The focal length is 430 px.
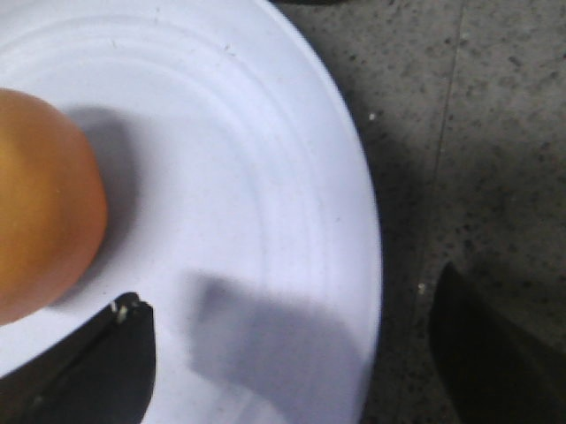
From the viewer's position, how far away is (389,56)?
15.4 cm

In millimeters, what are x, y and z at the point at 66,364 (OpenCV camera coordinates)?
(-39, 30, 80)

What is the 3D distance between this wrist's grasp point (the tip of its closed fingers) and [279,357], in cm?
2.2

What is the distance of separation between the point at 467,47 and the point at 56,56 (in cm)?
15.6

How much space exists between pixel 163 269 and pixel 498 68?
13.2 centimetres

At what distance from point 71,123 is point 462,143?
0.128 m

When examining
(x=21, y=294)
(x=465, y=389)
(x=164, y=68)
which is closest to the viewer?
(x=465, y=389)

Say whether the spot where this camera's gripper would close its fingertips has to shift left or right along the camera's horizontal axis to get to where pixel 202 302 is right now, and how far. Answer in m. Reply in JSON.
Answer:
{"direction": "left", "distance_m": 0.029}

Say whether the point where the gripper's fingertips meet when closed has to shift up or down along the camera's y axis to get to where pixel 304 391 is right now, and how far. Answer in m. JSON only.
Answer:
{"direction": "down", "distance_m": 0.021}

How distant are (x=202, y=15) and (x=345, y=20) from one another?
5.2 cm

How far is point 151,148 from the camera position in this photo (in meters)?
0.163

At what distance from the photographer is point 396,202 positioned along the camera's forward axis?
144 millimetres

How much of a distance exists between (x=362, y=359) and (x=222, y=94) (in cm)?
9.9

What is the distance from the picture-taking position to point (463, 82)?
147 millimetres

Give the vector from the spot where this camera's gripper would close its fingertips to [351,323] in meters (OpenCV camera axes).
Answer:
(0.016, 0.000, -0.003)

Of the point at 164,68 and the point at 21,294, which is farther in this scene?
the point at 164,68

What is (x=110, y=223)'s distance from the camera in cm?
16.4

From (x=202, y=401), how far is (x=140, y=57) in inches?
4.94

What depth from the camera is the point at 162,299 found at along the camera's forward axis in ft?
0.498

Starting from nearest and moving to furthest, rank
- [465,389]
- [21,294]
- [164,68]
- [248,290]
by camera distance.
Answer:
[465,389], [21,294], [248,290], [164,68]

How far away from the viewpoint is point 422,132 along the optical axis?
0.146 metres

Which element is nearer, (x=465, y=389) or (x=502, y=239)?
(x=465, y=389)

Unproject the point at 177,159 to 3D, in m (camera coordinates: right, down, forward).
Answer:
(-0.038, -0.016, 0.160)

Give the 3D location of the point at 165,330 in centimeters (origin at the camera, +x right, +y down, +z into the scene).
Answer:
(-3.9, 4.4, 14.9)

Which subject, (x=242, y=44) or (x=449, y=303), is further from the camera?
(x=242, y=44)

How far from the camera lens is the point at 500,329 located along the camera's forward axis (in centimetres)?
8.8

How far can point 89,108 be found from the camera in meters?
0.173
